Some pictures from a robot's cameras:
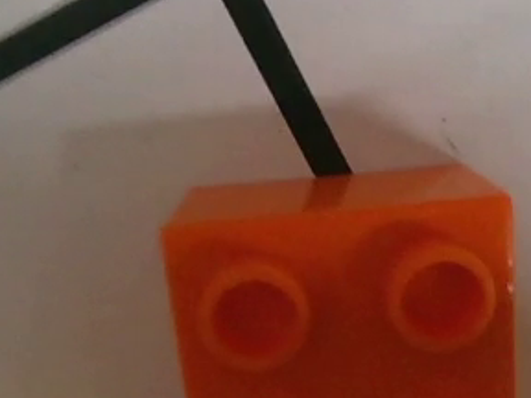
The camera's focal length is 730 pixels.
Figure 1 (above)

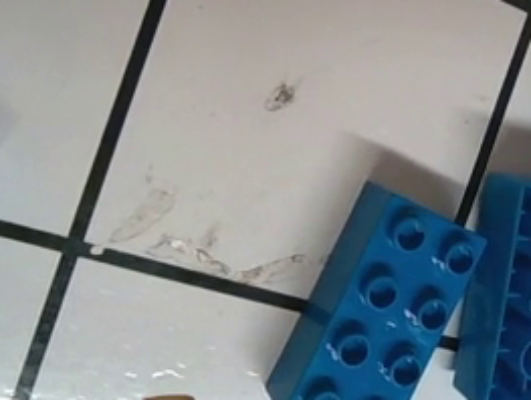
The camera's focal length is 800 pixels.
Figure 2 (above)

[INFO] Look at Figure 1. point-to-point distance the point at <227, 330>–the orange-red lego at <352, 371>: 0.012 meters
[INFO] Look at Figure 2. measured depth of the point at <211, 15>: 0.199 meters
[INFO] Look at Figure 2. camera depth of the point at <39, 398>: 0.209 meters
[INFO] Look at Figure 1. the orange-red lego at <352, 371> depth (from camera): 0.066 meters
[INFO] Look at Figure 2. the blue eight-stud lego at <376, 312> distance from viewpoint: 0.202 meters
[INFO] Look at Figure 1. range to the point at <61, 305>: 0.086 meters
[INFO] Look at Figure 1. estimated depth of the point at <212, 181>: 0.083 meters
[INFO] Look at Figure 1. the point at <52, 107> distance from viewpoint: 0.082 meters
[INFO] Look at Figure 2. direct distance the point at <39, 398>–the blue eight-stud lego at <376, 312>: 0.086 meters
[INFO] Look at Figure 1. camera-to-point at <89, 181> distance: 0.083 meters
